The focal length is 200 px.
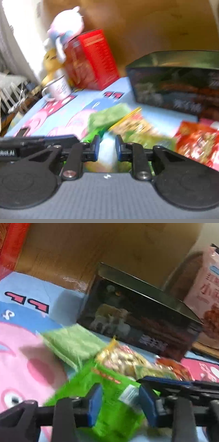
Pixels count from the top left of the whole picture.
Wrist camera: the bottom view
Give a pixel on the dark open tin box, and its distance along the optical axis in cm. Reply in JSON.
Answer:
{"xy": [141, 323], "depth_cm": 30.7}

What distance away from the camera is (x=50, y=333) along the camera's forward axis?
0.218 meters

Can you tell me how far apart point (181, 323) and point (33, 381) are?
236 mm

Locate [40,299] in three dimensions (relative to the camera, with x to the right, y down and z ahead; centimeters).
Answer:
(-11.3, -5.5, 31.7)

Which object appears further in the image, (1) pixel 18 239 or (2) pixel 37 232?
(2) pixel 37 232

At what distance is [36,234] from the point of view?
36.9 cm

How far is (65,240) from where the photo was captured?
1.278 ft

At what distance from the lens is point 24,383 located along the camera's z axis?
0.174m

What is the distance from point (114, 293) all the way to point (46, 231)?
0.225 meters

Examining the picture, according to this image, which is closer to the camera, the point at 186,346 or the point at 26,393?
the point at 26,393

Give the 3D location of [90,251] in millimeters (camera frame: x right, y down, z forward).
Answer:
(-43, -173, 413)

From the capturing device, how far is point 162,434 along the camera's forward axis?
0.626 feet

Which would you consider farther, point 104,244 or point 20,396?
point 104,244

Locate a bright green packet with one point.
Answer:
(117, 410)

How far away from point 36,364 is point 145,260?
351 mm

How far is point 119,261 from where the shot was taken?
439 mm

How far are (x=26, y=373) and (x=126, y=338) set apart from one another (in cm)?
17.4

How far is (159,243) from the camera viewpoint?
41.7 cm

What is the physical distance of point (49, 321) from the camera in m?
0.277
